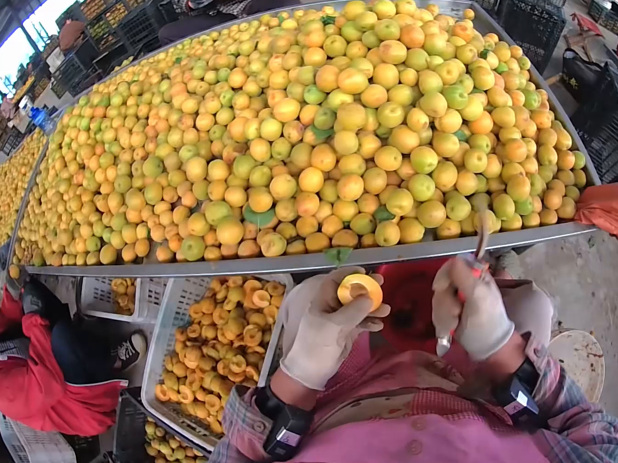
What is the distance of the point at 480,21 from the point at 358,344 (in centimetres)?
117.1

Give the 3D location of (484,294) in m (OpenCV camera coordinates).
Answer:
(0.178, 0.067, 0.244)

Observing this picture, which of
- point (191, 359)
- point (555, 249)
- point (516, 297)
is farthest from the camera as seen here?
point (555, 249)

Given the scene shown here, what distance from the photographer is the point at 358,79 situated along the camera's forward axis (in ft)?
1.365

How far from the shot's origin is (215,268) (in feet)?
1.626

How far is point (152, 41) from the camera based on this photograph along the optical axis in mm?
1497

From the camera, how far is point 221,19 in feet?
3.731

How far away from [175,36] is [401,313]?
1.597 metres

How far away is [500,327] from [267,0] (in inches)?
58.74

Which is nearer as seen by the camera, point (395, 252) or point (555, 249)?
point (395, 252)

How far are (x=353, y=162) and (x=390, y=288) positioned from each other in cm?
44.9

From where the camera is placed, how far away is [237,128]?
57.1 centimetres

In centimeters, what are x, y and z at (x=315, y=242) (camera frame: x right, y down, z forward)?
(1.2, 1.9, 50.0)

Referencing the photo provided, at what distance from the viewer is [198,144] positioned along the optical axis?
0.653m

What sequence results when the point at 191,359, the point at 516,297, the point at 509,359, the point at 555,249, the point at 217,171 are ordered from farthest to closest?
the point at 555,249, the point at 191,359, the point at 217,171, the point at 516,297, the point at 509,359

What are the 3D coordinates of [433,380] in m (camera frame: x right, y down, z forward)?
(0.194, 0.248, 0.382)

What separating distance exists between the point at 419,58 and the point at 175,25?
4.399ft

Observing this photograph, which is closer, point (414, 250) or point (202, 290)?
point (414, 250)

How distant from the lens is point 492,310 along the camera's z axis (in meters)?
0.239

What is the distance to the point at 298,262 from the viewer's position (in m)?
0.457

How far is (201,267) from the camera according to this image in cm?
51.0

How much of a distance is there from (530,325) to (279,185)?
507mm
